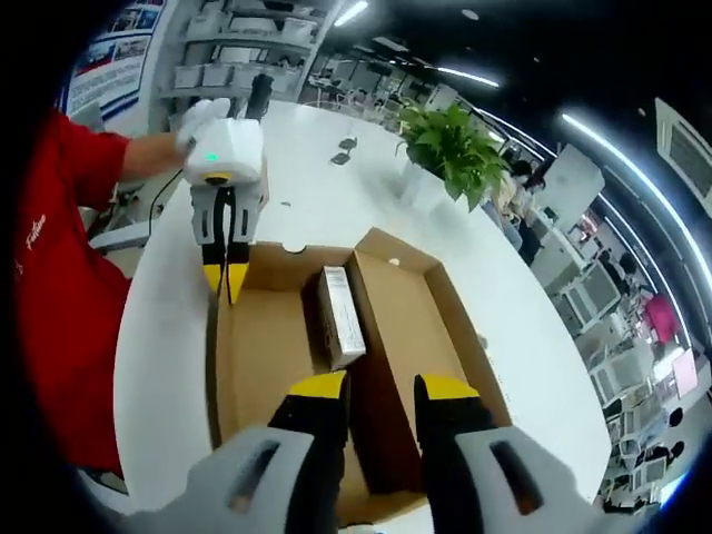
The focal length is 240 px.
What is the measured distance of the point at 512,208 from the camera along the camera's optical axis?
2364 millimetres

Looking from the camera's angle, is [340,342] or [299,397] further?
[340,342]

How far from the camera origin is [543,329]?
1.945 ft

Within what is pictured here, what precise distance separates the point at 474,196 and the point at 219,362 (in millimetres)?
679

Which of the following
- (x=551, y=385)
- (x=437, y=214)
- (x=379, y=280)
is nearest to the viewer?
(x=379, y=280)

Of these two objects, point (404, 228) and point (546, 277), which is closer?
point (404, 228)

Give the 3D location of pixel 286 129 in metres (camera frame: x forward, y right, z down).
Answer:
(0.771, -0.358, -0.573)

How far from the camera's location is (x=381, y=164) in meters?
0.88

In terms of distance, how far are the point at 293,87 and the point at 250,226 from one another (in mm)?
2211

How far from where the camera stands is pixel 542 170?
3.71m

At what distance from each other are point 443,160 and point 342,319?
50.2cm

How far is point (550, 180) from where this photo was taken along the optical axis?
364.2 centimetres

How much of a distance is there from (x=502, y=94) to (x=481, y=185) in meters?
4.94

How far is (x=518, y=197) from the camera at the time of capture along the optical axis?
230.5cm

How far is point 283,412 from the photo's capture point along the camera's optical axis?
0.07 m

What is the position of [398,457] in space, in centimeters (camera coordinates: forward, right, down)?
(17.3, 2.3, 18.0)

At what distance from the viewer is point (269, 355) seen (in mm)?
248

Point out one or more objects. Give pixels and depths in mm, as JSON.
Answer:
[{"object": "table", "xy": [323, 189], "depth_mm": 553}, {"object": "carton", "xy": [340, 312], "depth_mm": 259}, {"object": "potted plant", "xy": [450, 145], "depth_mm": 521}]
